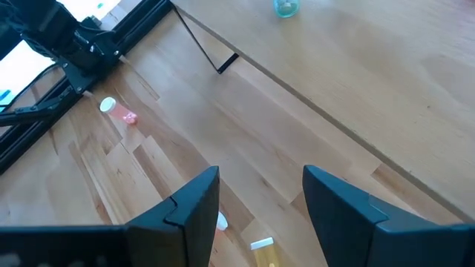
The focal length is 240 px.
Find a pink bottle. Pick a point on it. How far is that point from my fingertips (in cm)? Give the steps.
Where the fingertips would meet: at (265, 174), depth ≈ 10.9 cm
Pink bottle: at (111, 107), depth ≈ 38.7 cm
Ahead = object depth - fingertip depth = 38.7 - 10.9 = 27.8 cm
Right of the fingertips ≈ -22.3 cm
Down from the fingertips ≈ -6.0 cm
Total distance = √(ahead² + right² + down²) = √(27.8² + (-22.3)² + (-6.0)²) = 36.1 cm
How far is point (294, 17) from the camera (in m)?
0.22
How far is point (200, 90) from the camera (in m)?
0.41
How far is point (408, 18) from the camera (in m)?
0.18
